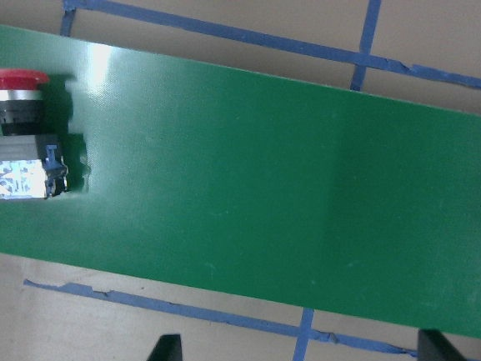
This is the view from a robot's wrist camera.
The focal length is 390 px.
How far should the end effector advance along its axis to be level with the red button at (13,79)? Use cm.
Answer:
Approx. 8.7 centimetres
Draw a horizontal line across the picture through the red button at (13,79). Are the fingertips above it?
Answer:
No
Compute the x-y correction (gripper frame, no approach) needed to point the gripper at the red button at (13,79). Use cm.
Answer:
Left: 16.7 centimetres, up: 12.2 centimetres
